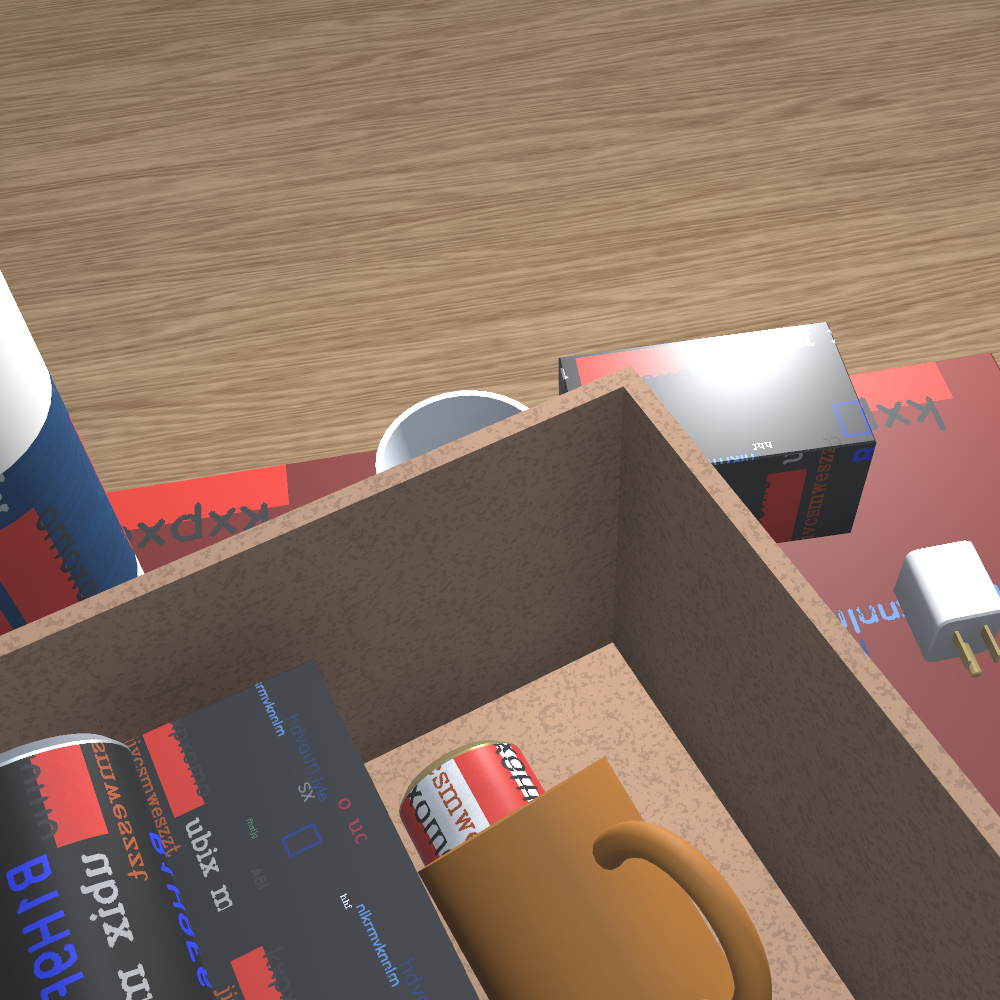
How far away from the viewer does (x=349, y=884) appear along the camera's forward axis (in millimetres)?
379

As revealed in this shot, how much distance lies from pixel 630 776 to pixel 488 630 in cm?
8.7

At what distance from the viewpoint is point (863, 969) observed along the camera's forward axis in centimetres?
45.5

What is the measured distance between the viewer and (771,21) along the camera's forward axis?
2.040 m

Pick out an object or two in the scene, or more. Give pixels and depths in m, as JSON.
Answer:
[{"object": "plug", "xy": [950, 604], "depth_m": 0.538}]

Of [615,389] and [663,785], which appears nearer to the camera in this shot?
[615,389]

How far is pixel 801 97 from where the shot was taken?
192.1 cm

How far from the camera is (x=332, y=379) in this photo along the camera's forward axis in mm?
1624

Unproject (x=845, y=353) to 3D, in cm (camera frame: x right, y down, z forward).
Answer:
(42.7, -18.1, 160.9)

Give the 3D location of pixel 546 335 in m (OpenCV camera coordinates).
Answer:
(0.059, -0.209, 1.652)

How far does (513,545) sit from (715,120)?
1.563m

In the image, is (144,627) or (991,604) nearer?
(144,627)

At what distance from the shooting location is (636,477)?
462mm

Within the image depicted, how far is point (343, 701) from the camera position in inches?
19.58

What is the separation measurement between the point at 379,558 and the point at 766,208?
4.780 feet

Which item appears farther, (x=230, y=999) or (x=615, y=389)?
(x=615, y=389)

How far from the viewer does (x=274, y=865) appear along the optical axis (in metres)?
0.383

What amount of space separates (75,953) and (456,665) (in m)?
0.225
